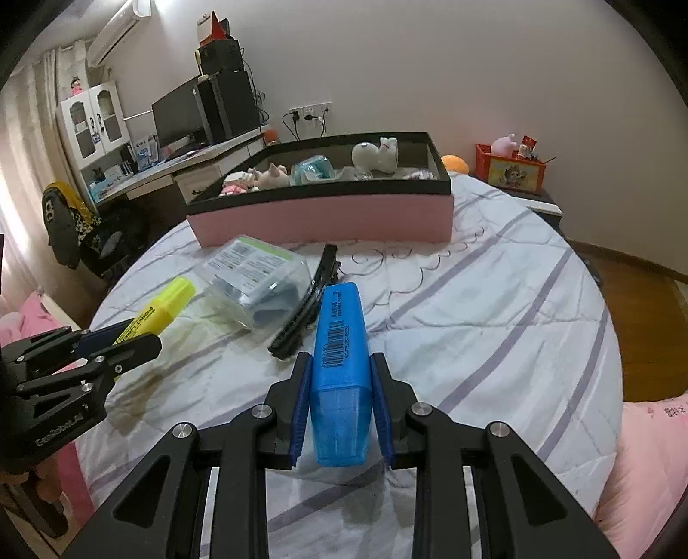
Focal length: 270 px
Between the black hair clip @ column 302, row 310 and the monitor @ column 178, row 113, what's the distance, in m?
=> 1.751m
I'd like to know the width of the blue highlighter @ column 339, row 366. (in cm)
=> 2.3cm
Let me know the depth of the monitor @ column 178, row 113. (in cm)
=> 111.5cm
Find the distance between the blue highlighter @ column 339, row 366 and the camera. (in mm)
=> 103mm
